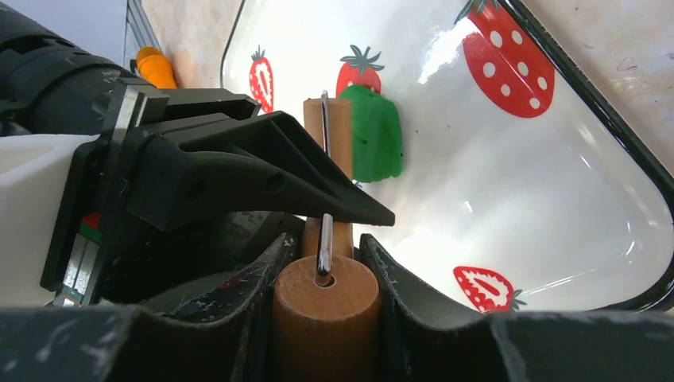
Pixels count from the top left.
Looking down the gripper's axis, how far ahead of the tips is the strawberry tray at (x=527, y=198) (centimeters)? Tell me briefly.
Around 3.6 cm to go.
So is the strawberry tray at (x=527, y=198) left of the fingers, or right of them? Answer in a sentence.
For the strawberry tray at (x=527, y=198), it's right.
